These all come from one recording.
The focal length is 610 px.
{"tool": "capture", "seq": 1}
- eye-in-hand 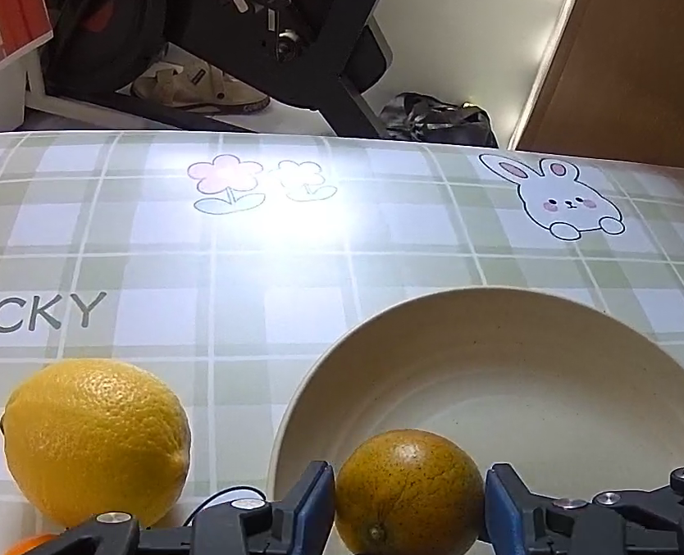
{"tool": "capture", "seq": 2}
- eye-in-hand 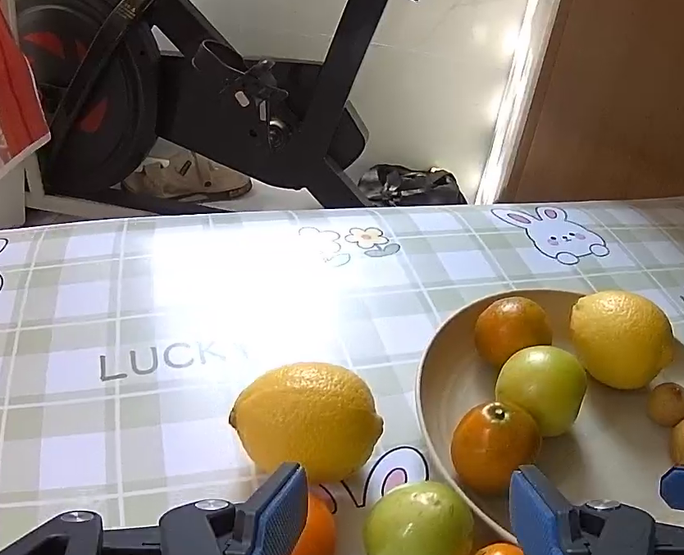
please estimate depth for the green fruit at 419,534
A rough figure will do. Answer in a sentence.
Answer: Judging by eye, the green fruit at 419,534 is 8 in from the camera.
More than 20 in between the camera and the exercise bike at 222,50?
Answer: yes
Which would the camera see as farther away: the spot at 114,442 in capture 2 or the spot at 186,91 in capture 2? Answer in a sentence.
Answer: Between the spot at 186,91 in capture 2 and the spot at 114,442 in capture 2, the one that lies farther from the camera is the spot at 186,91 in capture 2.
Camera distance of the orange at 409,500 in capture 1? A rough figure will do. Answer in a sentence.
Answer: From where the picture was taken, the orange at 409,500 in capture 1 is about 5 in away.
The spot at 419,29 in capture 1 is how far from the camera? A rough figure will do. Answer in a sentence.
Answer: The distance between the camera and the spot at 419,29 in capture 1 comes out to 41 in.
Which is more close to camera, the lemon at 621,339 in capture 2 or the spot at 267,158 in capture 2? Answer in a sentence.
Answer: Comparing the lemon at 621,339 in capture 2 and the spot at 267,158 in capture 2, the smaller distance from the camera belongs to the lemon at 621,339 in capture 2.
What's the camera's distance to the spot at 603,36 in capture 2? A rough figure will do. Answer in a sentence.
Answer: The spot at 603,36 in capture 2 has a depth from the camera of 21 in.
